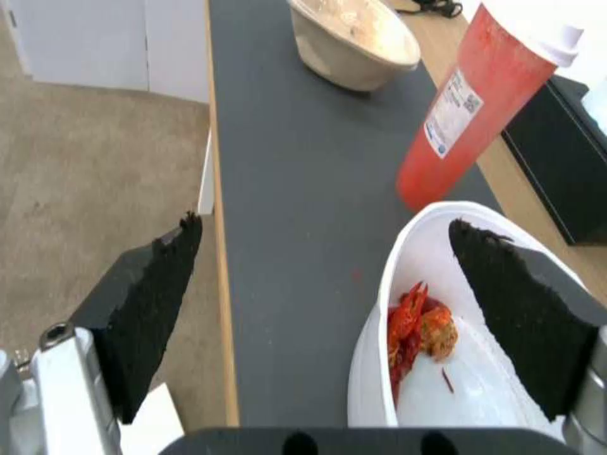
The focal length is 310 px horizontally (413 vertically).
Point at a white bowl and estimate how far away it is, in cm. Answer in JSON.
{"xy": [353, 59], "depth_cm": 39.0}
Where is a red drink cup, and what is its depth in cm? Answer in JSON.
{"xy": [509, 54], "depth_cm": 24.5}
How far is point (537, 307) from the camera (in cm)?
8.4
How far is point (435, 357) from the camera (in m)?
0.28
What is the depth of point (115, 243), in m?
0.98
